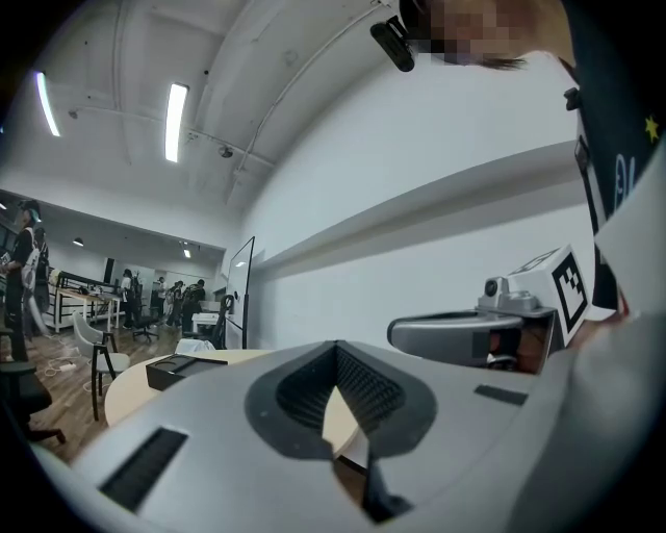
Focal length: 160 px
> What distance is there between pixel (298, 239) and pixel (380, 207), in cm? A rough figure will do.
Roughly 61 centimetres in a straight line.
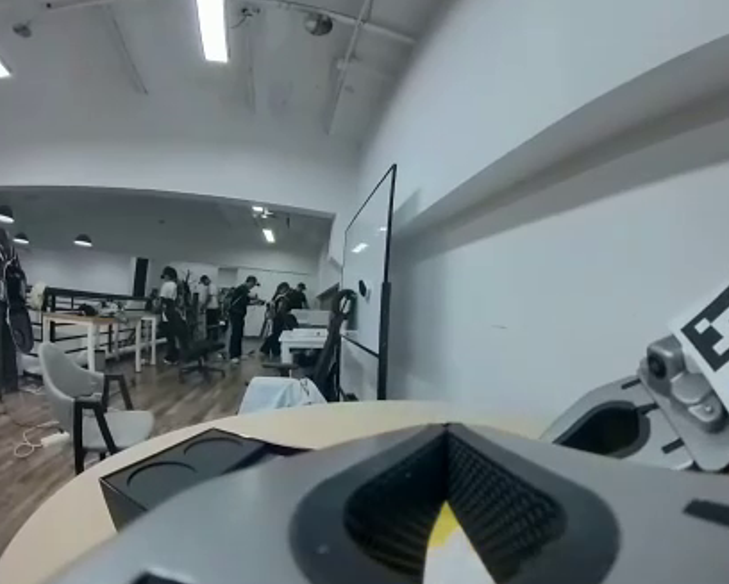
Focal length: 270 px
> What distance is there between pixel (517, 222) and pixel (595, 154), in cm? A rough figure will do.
Roughly 34 centimetres in a straight line.
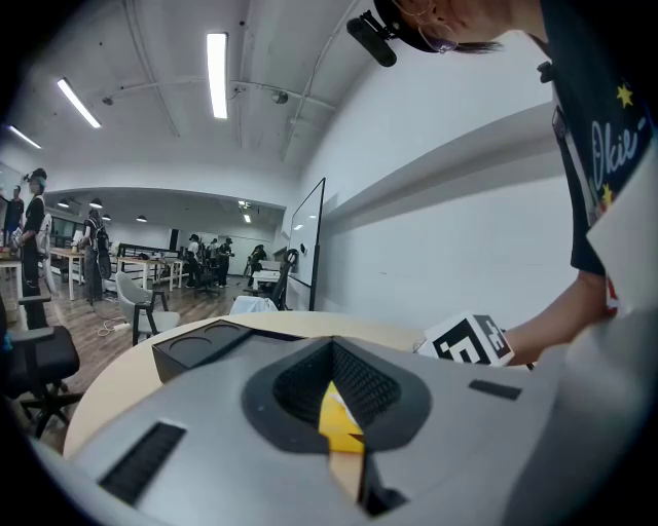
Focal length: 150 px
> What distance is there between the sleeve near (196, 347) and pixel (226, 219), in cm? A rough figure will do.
Roughly 504 centimetres in a straight line.
